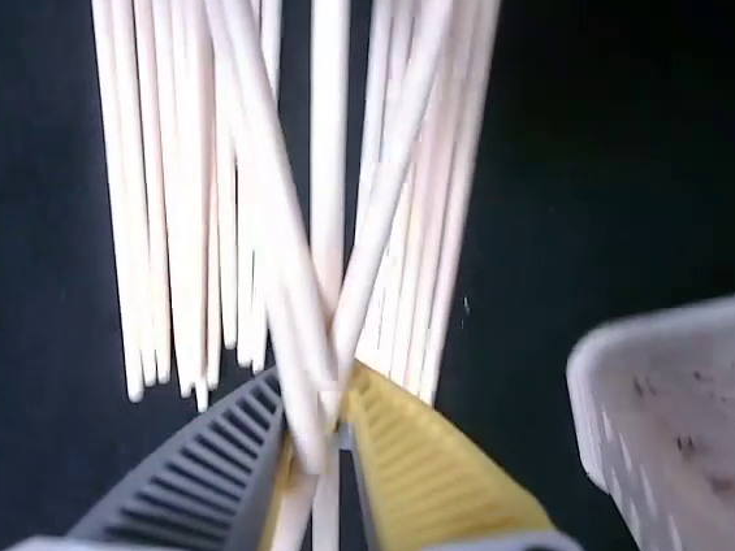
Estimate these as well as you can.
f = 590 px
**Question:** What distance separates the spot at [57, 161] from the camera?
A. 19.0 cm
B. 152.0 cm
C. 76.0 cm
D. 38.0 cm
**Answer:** A

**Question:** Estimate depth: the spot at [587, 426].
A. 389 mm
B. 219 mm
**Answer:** B

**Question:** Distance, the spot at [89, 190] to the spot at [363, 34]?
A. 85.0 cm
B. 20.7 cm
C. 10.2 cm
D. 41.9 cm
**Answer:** C

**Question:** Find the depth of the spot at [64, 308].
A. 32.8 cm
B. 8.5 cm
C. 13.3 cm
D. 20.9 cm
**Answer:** D

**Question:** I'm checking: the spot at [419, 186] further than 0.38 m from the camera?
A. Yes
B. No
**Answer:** B

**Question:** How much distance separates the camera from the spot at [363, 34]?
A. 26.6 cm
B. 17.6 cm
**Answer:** B

